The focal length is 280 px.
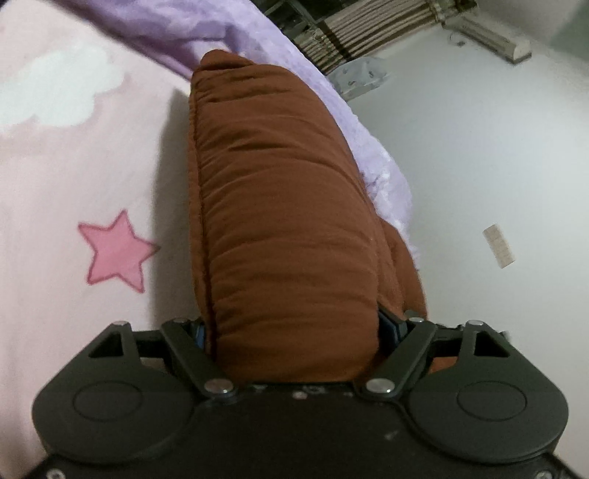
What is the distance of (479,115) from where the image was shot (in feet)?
5.002

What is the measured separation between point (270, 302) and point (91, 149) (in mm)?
150

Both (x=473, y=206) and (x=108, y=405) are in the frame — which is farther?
(x=473, y=206)

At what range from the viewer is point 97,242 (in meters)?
0.118

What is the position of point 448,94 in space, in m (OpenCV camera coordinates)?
(1.158, -1.153, 1.702)

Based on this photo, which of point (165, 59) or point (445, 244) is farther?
point (445, 244)

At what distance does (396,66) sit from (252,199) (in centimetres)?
262.6

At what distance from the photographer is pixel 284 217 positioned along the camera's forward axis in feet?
0.417

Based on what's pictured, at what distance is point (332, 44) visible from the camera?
1.919m

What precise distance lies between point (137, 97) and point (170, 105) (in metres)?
0.041

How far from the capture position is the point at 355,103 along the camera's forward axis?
219.4 centimetres

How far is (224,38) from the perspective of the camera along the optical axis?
0.267 meters

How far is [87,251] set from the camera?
0.111m

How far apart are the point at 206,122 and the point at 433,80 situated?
235.5 cm

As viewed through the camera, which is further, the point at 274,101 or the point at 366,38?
the point at 366,38

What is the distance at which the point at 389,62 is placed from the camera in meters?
2.077

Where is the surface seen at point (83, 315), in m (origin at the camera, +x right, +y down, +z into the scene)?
(-0.103, 0.035, 0.096)

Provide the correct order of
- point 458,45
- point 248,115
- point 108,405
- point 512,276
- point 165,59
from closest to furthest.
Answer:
point 108,405
point 248,115
point 165,59
point 512,276
point 458,45

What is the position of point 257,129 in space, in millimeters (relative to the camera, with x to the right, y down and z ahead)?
(-27, -69, 158)

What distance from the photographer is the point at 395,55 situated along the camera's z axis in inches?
81.08

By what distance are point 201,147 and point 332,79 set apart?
7.998 feet

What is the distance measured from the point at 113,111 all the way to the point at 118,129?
19 millimetres

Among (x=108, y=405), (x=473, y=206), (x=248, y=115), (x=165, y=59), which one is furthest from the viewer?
(x=473, y=206)
